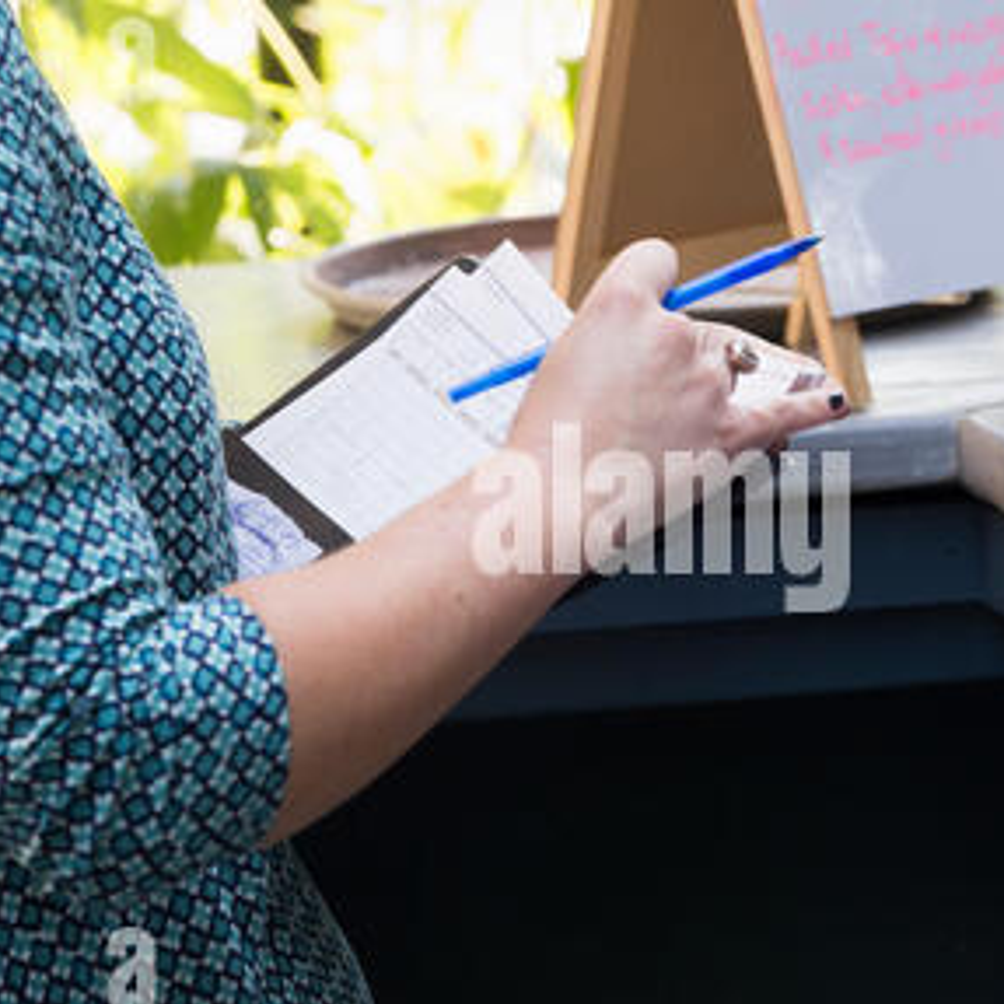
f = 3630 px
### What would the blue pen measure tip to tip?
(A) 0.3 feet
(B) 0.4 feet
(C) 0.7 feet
(B) 0.4 feet

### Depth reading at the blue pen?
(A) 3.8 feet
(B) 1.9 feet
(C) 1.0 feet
(A) 3.8 feet

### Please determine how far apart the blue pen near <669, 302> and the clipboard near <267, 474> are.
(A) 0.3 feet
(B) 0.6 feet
(B) 0.6 feet

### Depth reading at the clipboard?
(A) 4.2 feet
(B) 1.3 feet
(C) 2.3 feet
(A) 4.2 feet

